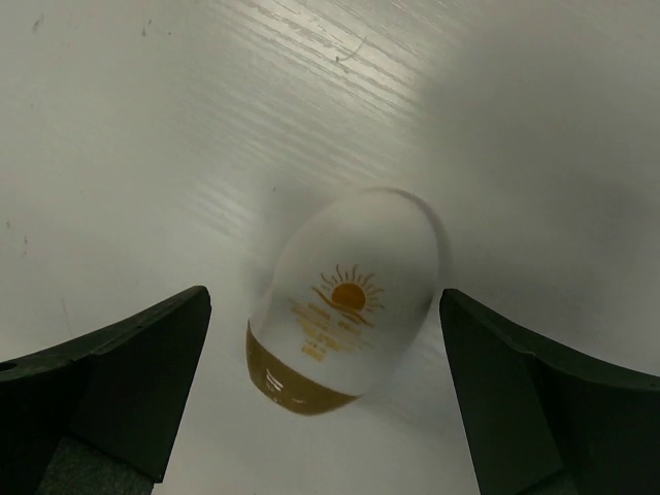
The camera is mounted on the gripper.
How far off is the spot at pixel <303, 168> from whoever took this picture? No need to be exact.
From the lens, the spot at pixel <303, 168> is about 6 in away.
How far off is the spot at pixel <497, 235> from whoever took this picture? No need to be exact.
From the lens, the spot at pixel <497, 235> is about 6 in away.
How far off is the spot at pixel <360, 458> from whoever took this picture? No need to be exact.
From the lens, the spot at pixel <360, 458> is about 8 in away.
